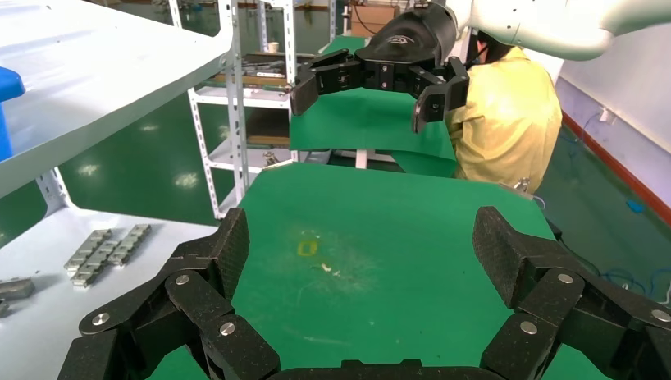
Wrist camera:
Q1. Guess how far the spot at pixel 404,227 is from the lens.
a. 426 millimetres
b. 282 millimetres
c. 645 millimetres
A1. c

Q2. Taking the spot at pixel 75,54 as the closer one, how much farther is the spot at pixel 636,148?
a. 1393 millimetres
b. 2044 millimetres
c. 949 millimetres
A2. b

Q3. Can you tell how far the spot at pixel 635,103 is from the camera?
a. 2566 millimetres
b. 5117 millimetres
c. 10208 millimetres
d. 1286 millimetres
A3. a

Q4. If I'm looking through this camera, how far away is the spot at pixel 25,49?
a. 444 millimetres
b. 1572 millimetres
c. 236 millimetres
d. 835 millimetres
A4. a

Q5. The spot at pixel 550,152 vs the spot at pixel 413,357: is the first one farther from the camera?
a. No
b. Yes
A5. b

